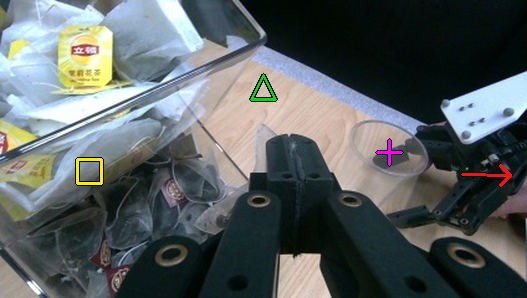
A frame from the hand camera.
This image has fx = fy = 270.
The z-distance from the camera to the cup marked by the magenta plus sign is 270 mm.
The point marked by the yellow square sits 113 mm from the camera.
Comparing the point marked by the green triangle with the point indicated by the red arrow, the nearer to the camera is the point indicated by the red arrow.
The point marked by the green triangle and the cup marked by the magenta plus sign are 247 mm apart.
